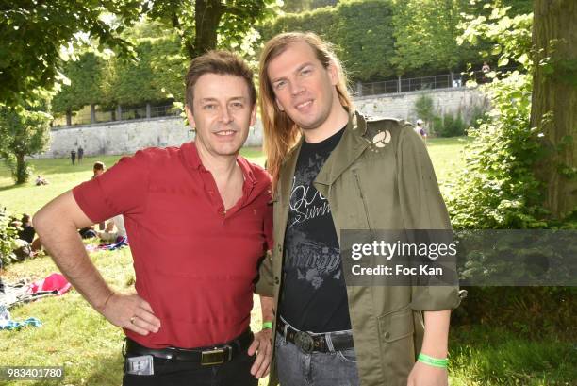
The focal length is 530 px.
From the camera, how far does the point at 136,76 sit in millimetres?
55656

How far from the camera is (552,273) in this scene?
201 inches

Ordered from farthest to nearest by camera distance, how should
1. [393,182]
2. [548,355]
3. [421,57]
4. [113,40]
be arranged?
1. [421,57]
2. [113,40]
3. [548,355]
4. [393,182]

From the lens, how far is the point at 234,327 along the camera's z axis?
2809 millimetres

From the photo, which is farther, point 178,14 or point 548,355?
point 178,14

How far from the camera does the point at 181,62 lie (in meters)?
9.80

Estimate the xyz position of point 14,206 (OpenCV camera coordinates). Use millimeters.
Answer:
(-12356, 595, 23953)

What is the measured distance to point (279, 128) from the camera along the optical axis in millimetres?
3242

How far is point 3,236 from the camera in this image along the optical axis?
33.7 feet

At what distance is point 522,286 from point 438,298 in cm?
339

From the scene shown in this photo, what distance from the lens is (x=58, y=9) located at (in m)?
6.68

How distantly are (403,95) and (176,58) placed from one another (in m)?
40.7

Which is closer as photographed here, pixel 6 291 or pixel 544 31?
pixel 544 31

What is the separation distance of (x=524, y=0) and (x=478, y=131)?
39.0 meters

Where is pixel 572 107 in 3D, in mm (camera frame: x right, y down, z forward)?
(3009, -908, 5621)

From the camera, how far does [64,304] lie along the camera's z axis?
28.2 feet

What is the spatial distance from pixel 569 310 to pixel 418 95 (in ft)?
150

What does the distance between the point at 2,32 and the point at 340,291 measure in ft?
18.5

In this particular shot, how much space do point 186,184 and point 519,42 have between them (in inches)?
203

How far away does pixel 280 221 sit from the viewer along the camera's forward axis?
2.78 metres

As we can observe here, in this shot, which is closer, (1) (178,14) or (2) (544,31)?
(2) (544,31)

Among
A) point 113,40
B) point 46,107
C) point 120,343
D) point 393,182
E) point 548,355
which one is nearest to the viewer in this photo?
point 393,182

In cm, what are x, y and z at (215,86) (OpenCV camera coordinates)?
(-38, -56, 279)
